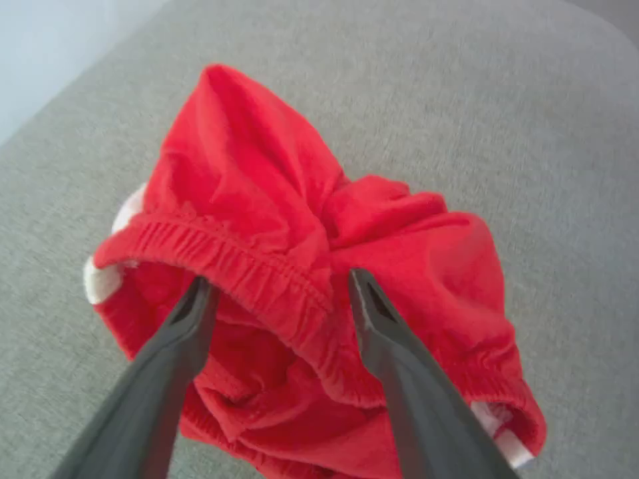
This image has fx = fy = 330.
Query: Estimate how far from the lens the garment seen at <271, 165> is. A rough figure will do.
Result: 13 centimetres
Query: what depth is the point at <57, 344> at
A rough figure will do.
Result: 16 centimetres
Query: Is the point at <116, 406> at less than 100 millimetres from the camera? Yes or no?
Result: yes
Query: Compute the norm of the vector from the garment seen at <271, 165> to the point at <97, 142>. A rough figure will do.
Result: 19 centimetres
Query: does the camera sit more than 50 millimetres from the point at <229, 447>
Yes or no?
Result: yes
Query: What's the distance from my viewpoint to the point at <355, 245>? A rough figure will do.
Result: 13 centimetres
